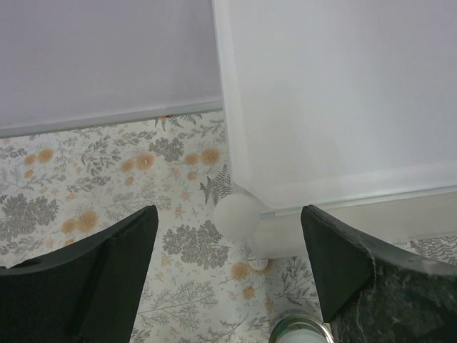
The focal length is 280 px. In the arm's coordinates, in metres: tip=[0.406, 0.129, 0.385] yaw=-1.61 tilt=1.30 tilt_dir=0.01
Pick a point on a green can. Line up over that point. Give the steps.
Green can: pixel (294, 325)
Spot straight below the gripper: (244, 234)
Error right in the picture ≈ 0.038 m
Error up in the picture ≈ -0.072 m
Picture right, in the arm's axes = (cos(yaw), sin(yaw)) = (cos(-1.61), sin(-1.61)) = (-0.039, -0.999)
Picture up, in the arm's axes = (-sin(yaw), cos(yaw)) = (0.999, -0.039)
Move = error right × picture right + error up × picture up = 0.038 × (-0.039, -0.999) + (-0.072) × (0.999, -0.039) = (-0.073, -0.035) m
New position = tip + move = (0.406, 0.129) + (-0.073, -0.035) = (0.333, 0.094) m
Length of the move = √((-0.073)² + (-0.035)²) = 0.081 m
Lined up already (within 0.02 m)? 0.081 ≥ 0.02, so no
